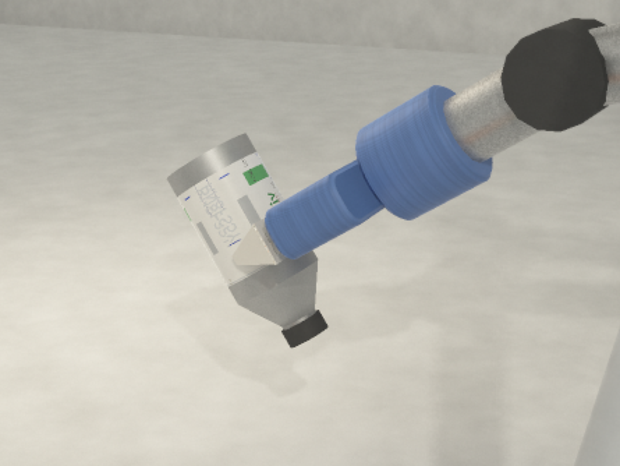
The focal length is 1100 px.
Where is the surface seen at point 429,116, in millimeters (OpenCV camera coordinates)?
(70, -69, 653)

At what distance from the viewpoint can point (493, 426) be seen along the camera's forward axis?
85.4 cm

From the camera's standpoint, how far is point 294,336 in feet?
2.452

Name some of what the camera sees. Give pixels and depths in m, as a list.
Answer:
- bottle (223,222): 0.728 m

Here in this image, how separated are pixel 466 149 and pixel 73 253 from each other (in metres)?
0.737

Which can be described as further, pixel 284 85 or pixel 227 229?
pixel 284 85

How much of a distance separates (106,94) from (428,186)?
186.2 cm

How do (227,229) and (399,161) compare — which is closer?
(399,161)

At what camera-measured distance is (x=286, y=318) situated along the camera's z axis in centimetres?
74.5

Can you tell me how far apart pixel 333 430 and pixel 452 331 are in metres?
0.233

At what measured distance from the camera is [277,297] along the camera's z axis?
2.405 ft

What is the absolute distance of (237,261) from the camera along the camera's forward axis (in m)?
0.721

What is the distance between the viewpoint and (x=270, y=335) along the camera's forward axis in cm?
103.5

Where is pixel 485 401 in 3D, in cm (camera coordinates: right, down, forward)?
(14.0, 13.4, 89.7)

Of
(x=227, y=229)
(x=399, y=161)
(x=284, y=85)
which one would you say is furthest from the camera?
(x=284, y=85)

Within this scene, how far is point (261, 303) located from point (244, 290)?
0.014 metres

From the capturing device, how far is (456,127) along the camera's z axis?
0.656m

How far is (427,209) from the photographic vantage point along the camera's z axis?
0.688 meters
